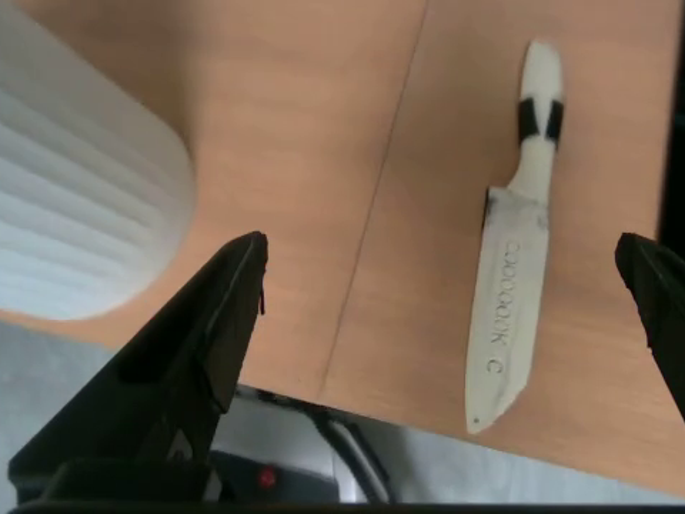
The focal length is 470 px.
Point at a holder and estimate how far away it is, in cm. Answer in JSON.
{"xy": [56, 200], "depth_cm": 23.6}
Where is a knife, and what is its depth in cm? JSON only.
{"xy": [517, 286], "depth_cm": 32.3}
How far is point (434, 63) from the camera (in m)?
0.39
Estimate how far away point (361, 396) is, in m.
0.33
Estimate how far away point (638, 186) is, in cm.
34.9
